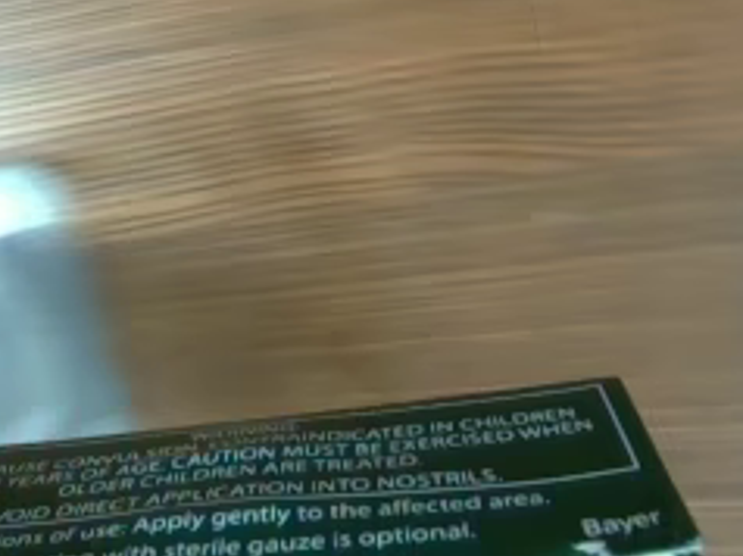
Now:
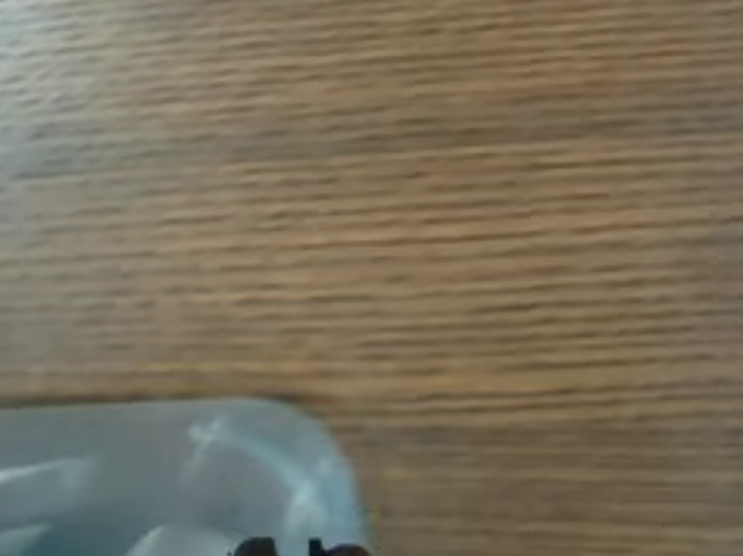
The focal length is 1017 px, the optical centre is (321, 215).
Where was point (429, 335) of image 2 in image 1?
[132, 173]
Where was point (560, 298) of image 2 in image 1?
[203, 141]
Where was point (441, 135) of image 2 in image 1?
[130, 49]
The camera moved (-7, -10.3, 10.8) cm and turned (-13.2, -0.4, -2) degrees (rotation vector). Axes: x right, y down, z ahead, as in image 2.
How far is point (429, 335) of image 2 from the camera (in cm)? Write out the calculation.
Match in image 1: (132, 173)
Lens distortion: small
With the camera's turn undone = (132, 173) rotated by (13.2, 0.4, 2) degrees = (138, -75)
Shift in y = -75 - 335 = -410 px
Pixels from centre = -75 - 215 = -290 px
Depth = (focal length × move down - pixels from centre × move ahead) / shift = (1017 × (-10.3) - (-290) × 10.8) / (-410) = (-10475.1 - (-3132)) / (-410) = -7343.1 / (-410) = 17.9 cm
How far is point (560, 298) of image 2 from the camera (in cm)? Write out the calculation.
Match in image 1: (203, 141)
Lens distortion: small
With the camera's turn undone = (203, 141) rotated by (13.2, 0.4, 2) degrees = (212, -107)
Shift in y = -107 - 298 = -405 px
Pixels from centre = -107 - 215 = -322 px
Depth = (focal length × move down - pixels from centre × move ahead) / shift = (1017 × (-10.3) - (-322) × 10.8) / (-405) = (-10475.1 - (-3477.6)) / (-405) = -6997.5 / (-405) = 17.3 cm
